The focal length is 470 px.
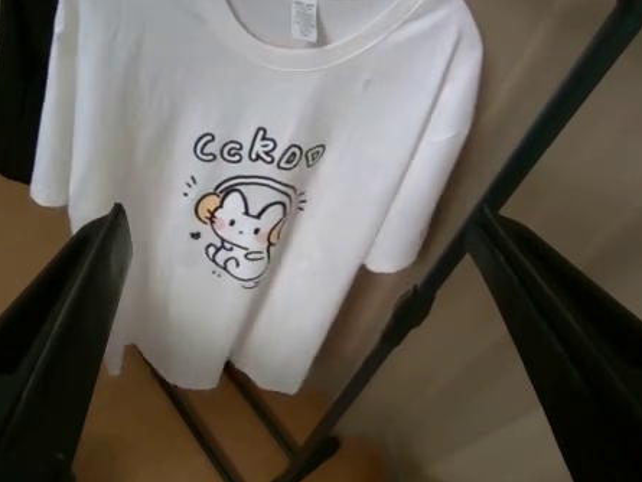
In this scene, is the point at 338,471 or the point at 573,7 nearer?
the point at 573,7

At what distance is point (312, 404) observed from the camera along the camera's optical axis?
4.019 feet

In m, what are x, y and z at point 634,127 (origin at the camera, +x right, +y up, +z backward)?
(0.325, 0.118, -0.521)

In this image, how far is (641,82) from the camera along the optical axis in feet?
1.625

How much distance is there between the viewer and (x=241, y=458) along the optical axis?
1.088 meters

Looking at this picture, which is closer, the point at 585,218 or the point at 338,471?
the point at 585,218

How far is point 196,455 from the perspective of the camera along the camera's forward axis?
3.493 ft

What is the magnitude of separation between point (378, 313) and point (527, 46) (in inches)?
22.97

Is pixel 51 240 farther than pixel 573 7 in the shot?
Yes

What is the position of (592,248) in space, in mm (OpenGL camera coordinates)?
(339, -10, -621)

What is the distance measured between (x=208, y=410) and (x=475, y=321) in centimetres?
69.0

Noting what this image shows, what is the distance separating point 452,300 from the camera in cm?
84.0

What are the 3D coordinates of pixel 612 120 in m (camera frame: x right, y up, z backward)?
(0.308, 0.128, -0.529)

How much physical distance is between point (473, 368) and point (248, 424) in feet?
1.868

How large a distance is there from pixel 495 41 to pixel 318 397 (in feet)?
3.176

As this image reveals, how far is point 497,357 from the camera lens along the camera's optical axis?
84.8 centimetres

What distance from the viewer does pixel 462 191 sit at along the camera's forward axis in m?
0.696

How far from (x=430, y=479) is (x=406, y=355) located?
0.368 metres

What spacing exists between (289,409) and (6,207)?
3.438 feet

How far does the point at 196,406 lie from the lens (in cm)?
113.4

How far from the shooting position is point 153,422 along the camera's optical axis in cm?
108.2
